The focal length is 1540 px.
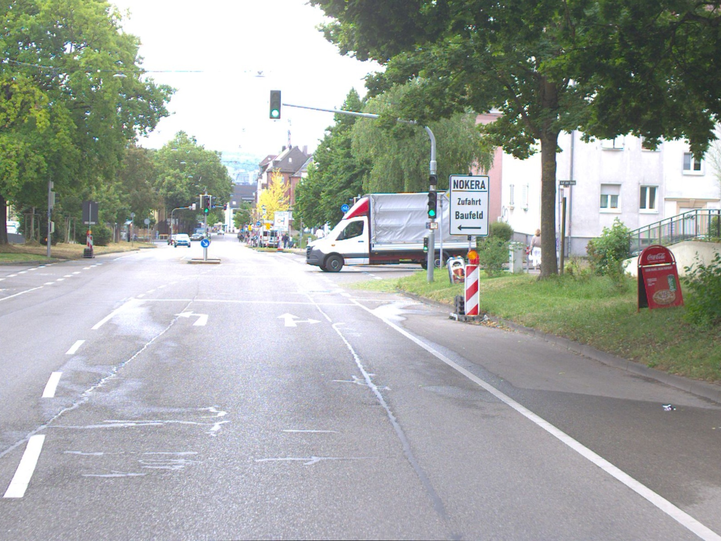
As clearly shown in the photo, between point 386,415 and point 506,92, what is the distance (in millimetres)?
23172

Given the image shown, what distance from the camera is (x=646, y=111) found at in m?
27.7

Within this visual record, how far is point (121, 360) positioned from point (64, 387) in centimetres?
384

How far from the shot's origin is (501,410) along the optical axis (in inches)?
584

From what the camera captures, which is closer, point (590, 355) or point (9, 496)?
point (9, 496)

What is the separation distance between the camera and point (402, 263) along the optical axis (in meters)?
63.8

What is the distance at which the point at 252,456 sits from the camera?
11.5 meters

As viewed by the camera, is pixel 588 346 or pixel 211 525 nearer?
pixel 211 525

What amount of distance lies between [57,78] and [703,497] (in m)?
69.7

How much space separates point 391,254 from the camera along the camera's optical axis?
62.8 metres

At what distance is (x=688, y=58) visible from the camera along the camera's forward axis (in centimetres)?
2692

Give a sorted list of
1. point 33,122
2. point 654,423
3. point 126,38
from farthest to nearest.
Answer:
point 33,122, point 126,38, point 654,423

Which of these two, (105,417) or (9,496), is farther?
(105,417)

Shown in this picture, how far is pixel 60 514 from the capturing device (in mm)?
8824

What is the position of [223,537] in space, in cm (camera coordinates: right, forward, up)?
(-73, 820, -141)

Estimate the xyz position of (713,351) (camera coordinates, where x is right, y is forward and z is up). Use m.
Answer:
(4.15, 18.28, -0.95)

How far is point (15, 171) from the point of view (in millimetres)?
68692

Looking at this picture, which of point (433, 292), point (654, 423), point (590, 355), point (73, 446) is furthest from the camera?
point (433, 292)

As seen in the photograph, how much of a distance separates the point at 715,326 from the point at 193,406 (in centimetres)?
793

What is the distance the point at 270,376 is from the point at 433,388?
2302 mm

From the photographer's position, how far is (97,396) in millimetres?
15671

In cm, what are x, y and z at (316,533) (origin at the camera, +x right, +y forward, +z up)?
(-24, 837, -141)

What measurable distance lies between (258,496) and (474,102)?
100 feet
